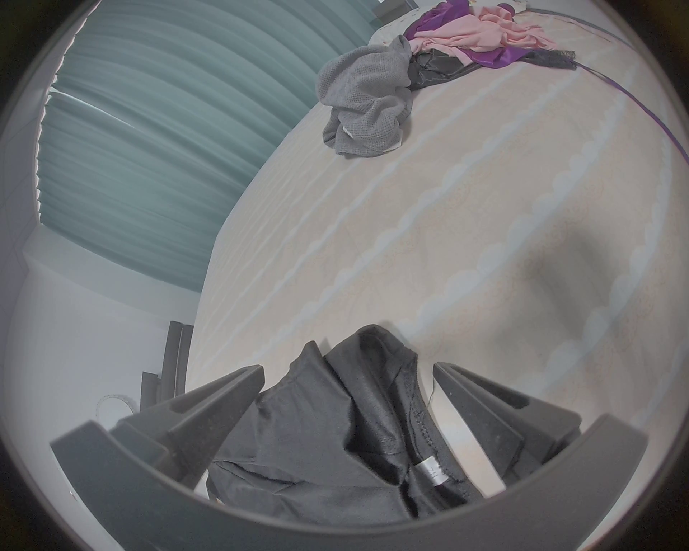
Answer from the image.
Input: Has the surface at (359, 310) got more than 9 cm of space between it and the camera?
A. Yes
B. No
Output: A
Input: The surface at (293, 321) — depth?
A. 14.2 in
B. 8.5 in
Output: B
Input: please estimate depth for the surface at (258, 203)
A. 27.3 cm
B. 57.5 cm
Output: B
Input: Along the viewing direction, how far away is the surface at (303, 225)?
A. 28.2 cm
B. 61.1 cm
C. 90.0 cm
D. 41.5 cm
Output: A
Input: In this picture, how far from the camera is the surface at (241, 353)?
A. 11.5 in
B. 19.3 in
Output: A
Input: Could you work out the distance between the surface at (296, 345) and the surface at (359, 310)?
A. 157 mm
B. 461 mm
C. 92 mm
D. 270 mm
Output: C
